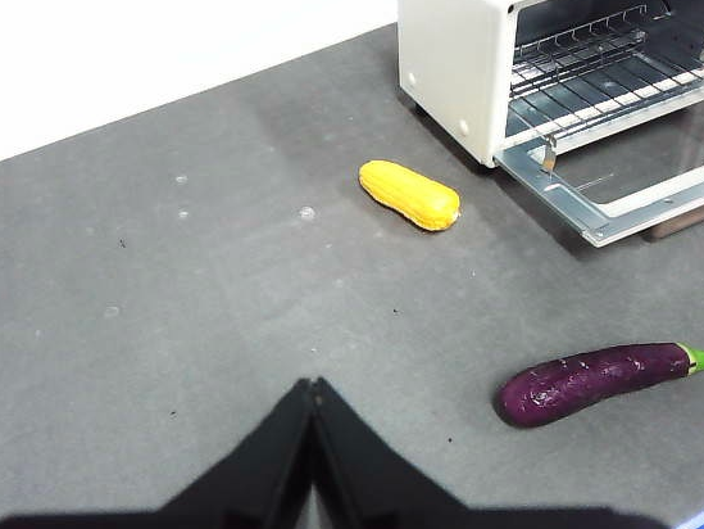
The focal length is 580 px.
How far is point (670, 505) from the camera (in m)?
0.39
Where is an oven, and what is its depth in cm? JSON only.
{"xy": [468, 46], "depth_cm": 55.7}
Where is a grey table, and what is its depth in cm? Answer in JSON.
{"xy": [148, 303], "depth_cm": 58.9}
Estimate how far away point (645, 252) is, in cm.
53.9
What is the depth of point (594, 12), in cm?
68.7
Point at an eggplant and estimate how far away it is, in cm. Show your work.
Pixel: (598, 381)
Opposite edges: (495, 410), (685, 345)
Span in pixels = sqrt((685 - 495)**2 + (410 - 345)**2) = 201 px
Physical span ~ 15.0 cm
Depth = focal length * physical span / span in pixels = 580 * 15.0 / 201 = 43.3 cm
